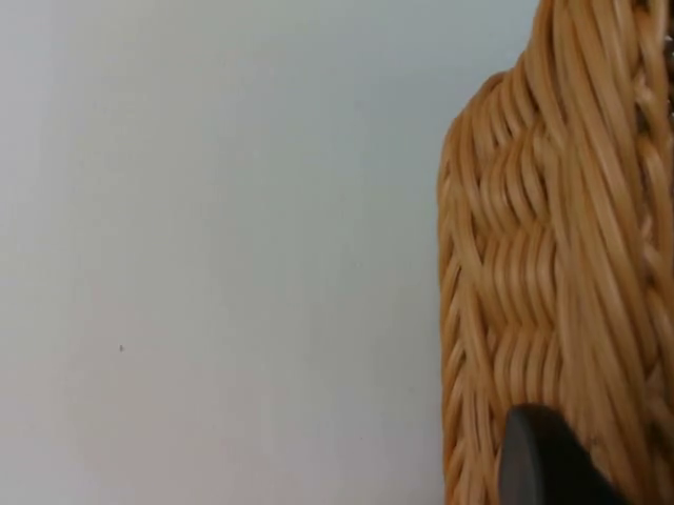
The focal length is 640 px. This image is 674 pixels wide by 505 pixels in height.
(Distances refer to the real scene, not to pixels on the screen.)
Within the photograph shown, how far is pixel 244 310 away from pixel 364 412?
57 millimetres

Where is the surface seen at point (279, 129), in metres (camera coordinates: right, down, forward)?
(-0.023, -0.050, 0.239)

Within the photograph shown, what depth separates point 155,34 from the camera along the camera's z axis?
22.2 centimetres

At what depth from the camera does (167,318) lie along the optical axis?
0.203 m

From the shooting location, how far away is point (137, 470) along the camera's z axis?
0.623 feet

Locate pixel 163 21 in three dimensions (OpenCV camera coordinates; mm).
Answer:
(-61, -84, 225)

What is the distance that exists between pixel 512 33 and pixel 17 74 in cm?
21.6

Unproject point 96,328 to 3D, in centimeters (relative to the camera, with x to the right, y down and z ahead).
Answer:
(-7.2, 1.9, 19.2)

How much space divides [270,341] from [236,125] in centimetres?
7.8

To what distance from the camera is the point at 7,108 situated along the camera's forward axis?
19.3 cm

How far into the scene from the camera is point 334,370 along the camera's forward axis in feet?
0.751

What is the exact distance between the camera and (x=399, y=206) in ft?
0.834

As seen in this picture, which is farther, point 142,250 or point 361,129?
point 361,129

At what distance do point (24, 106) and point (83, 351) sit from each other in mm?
76

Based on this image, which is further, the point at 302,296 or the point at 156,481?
the point at 302,296

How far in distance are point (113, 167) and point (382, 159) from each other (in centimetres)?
10.3

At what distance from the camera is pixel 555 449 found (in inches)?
3.84

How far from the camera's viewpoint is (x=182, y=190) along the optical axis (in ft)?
0.704

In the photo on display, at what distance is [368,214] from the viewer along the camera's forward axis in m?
0.249
